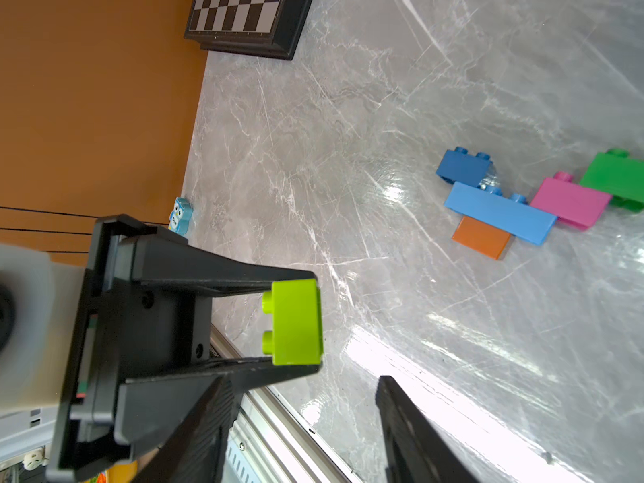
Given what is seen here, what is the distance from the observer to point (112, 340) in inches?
4.14

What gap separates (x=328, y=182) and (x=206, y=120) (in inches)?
13.55

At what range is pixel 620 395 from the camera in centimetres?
18.1

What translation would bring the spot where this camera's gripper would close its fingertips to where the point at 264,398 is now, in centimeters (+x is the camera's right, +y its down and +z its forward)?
(-7.5, 15.4, 27.9)

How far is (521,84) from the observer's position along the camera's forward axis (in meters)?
0.218

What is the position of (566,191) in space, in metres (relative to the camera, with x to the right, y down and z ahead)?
(0.150, -0.029, 0.176)

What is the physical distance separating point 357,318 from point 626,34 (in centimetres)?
27.7

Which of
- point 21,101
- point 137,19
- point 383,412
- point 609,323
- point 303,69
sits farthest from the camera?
point 137,19

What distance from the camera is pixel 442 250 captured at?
246 millimetres

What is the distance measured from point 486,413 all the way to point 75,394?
0.860 feet

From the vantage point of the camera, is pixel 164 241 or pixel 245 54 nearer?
pixel 164 241

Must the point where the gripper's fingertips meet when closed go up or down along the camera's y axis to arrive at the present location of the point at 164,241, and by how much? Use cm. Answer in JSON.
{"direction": "up", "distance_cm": 4.9}

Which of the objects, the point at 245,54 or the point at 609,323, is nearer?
the point at 609,323

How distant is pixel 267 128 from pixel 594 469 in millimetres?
444

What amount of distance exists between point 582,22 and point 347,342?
306 mm

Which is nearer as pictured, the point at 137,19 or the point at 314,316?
the point at 314,316

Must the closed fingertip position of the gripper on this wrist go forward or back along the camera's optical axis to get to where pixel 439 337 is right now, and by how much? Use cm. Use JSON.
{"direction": "forward", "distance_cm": 14.7}

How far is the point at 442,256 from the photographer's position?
24.5 cm

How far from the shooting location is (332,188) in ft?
1.052

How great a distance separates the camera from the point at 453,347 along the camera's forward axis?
0.774 ft

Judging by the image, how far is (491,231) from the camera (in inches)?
7.80

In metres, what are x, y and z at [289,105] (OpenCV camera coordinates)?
(-0.047, -0.179, 0.375)

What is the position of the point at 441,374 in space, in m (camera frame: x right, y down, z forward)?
(0.101, 0.105, 0.240)

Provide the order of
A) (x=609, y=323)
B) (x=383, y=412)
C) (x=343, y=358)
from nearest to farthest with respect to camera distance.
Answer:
(x=383, y=412)
(x=609, y=323)
(x=343, y=358)

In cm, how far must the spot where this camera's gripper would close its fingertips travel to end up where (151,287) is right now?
8.3

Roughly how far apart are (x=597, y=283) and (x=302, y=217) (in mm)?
264

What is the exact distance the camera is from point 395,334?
267 millimetres
